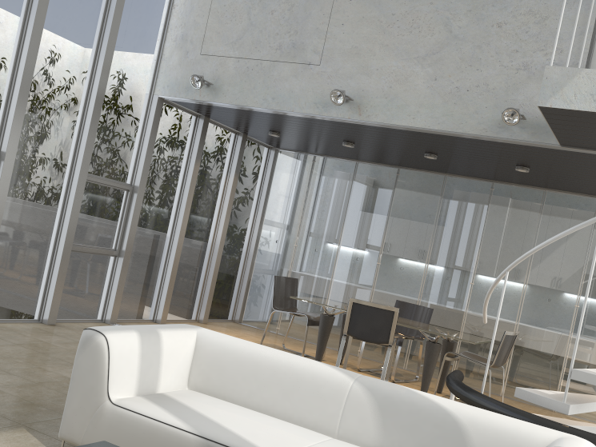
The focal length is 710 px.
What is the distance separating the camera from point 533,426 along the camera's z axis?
11.4ft

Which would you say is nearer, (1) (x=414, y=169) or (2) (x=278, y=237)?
(1) (x=414, y=169)

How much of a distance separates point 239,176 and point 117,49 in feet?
9.55

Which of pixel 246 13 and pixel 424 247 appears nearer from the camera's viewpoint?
pixel 246 13

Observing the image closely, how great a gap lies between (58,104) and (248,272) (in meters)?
4.25

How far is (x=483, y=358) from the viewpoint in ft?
25.6

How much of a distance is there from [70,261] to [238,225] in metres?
3.11

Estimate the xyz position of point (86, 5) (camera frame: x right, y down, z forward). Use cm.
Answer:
(-213, -220, 738)

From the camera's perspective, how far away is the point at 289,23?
301 inches

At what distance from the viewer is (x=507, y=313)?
8879 mm

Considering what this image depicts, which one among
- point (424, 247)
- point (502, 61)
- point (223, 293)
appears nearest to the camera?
point (502, 61)

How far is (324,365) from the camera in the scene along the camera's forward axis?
406cm

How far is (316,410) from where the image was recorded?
388 cm

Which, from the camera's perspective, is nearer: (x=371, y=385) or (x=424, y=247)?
(x=371, y=385)

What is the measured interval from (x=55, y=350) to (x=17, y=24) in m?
3.00

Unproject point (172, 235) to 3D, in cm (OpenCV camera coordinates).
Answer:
(-159, 16, 914)

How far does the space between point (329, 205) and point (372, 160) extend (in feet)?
3.20

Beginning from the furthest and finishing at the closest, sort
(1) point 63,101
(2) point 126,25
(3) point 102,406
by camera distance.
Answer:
(2) point 126,25 → (1) point 63,101 → (3) point 102,406

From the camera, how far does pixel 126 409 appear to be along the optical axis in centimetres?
364

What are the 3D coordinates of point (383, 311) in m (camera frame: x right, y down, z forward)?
(0.89, 0.92, 7.35)

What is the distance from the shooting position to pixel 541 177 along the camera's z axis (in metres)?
8.03

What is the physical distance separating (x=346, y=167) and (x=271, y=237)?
1.55m

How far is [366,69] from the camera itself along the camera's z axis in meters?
7.15
